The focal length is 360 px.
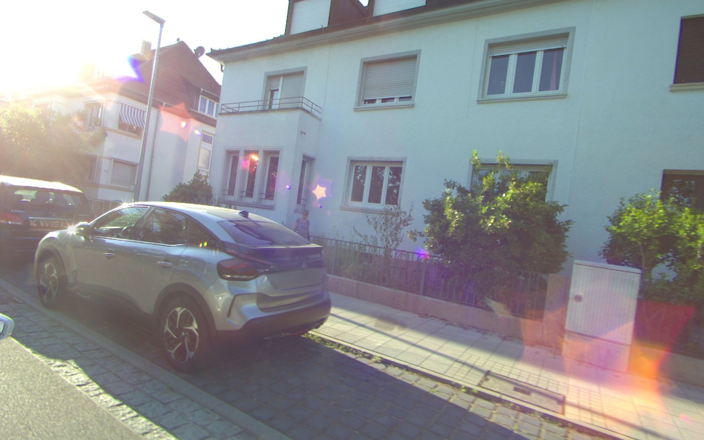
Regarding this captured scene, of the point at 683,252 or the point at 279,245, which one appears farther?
the point at 683,252

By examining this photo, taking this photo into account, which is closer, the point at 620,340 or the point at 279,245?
the point at 279,245

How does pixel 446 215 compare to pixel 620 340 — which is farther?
pixel 446 215

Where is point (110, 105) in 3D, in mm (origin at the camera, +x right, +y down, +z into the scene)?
(-13303, -6564, 19775)

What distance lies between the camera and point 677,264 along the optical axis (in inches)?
239

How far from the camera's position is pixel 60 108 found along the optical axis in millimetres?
22225

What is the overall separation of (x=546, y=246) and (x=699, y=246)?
1865mm

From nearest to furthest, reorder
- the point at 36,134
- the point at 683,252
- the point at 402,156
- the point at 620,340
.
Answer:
the point at 620,340 < the point at 683,252 < the point at 402,156 < the point at 36,134

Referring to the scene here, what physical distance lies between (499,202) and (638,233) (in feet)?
6.76

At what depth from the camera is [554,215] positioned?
696 cm

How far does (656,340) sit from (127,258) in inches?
286

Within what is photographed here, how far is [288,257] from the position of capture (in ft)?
11.9

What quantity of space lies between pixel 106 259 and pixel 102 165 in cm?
1961

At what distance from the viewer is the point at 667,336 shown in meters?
5.04

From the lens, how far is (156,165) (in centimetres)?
2224

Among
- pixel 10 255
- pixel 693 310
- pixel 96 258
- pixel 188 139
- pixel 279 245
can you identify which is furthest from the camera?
pixel 188 139

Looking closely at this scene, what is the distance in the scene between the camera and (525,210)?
6094mm

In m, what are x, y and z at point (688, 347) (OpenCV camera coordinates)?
(4.85, 1.65, 5.25)

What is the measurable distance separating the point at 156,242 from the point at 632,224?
6.39 metres

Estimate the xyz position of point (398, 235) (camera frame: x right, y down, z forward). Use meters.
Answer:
(1.05, 0.13, 8.48)

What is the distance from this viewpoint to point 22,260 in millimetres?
7290

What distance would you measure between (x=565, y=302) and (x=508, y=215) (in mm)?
1546

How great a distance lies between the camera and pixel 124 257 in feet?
12.7
